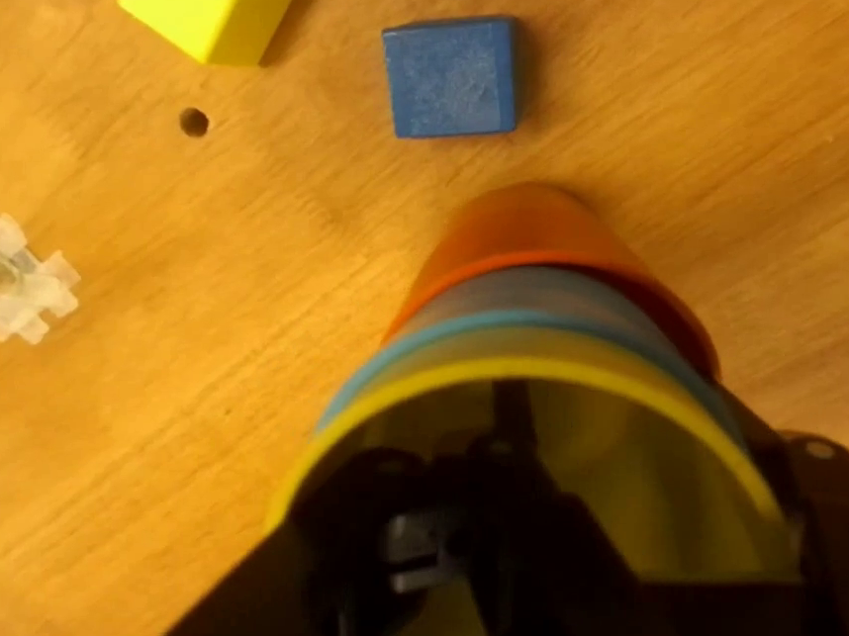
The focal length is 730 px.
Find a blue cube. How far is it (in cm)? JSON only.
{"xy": [452, 77], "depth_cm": 19.3}
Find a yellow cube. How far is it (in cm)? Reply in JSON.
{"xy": [217, 10], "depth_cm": 19.4}
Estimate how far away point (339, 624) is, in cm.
9.6
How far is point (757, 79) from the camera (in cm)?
21.2
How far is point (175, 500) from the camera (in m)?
0.305
